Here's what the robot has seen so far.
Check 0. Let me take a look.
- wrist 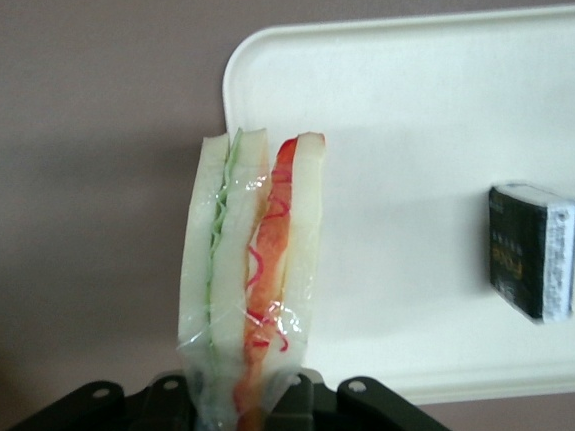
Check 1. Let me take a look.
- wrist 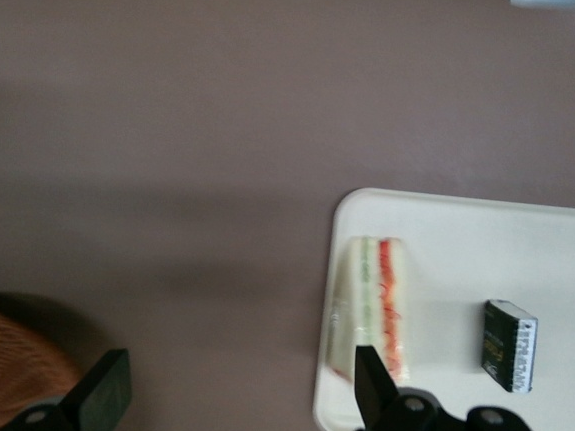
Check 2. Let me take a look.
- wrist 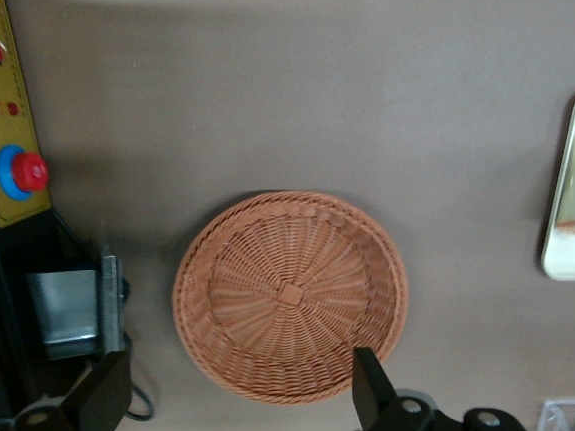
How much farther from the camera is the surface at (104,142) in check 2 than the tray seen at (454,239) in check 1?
3.5 inches
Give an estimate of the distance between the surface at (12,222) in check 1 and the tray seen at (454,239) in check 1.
about 17.6 inches
